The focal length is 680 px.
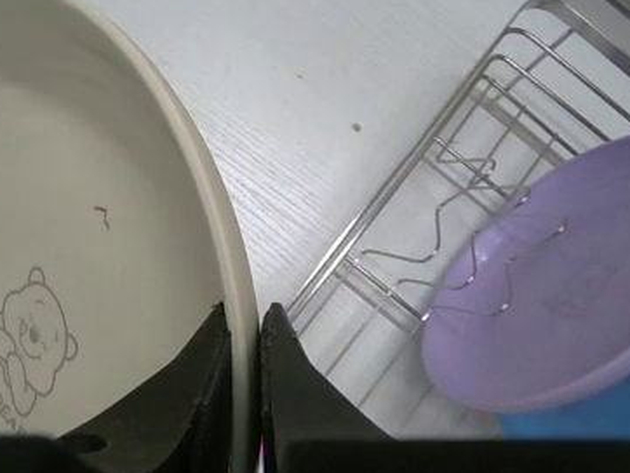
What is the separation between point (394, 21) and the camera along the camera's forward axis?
515 millimetres

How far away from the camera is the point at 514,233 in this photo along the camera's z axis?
1.518 ft

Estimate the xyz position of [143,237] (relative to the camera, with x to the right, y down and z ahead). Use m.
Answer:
(-0.042, 0.000, 0.167)

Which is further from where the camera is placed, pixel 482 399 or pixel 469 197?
pixel 469 197

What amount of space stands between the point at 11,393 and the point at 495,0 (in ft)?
1.535

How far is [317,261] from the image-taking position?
0.477m

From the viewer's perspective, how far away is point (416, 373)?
0.477 m

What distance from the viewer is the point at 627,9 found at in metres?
0.559

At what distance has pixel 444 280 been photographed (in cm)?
47.9

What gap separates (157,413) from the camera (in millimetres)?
85

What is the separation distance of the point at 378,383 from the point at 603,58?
0.310 m

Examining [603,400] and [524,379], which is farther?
[603,400]

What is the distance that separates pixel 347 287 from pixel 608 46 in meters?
0.269

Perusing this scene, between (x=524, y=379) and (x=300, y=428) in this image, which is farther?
(x=524, y=379)

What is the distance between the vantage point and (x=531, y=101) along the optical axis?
523 mm

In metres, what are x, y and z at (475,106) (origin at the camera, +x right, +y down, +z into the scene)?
(0.119, -0.096, 0.513)
